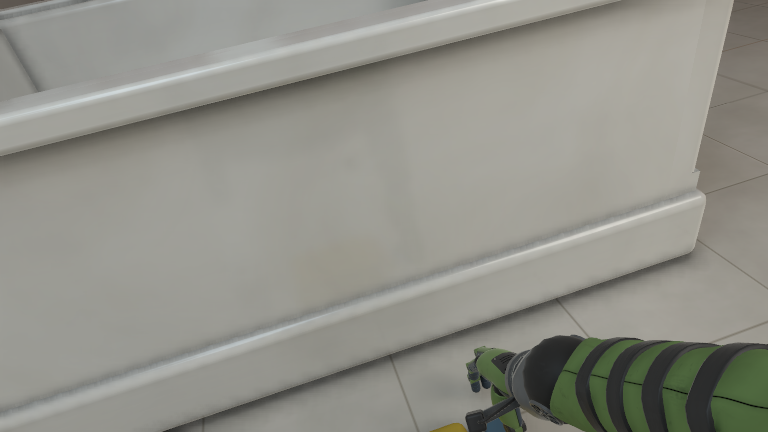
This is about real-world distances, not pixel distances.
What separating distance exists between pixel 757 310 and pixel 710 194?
1.127 ft

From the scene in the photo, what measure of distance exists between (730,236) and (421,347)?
0.642m

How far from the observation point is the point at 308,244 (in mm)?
684

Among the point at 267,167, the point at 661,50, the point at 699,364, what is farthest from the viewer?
the point at 661,50

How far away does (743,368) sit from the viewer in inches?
9.82

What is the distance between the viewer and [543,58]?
633 mm

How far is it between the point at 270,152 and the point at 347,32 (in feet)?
0.567

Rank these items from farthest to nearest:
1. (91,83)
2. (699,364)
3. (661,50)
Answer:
(661,50)
(91,83)
(699,364)

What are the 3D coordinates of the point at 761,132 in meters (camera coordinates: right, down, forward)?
(0.949, -0.210, 1.217)

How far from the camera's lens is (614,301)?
2.798ft

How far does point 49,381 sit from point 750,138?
5.046 ft

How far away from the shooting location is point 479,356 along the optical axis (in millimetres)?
631

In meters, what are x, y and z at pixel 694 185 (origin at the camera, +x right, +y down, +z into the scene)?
(0.538, -0.053, 0.839)

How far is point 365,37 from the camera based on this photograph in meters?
0.528

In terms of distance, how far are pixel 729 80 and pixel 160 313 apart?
167.9 cm

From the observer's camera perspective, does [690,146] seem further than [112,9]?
No

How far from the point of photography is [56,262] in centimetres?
59.7

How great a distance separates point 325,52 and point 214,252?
1.005 feet

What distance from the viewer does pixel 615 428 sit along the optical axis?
0.329m

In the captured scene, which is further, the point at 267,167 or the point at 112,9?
the point at 112,9

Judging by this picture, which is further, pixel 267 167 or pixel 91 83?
pixel 267 167

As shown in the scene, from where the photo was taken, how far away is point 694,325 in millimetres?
786

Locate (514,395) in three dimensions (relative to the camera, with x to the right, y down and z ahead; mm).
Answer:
(132, 182, 491)
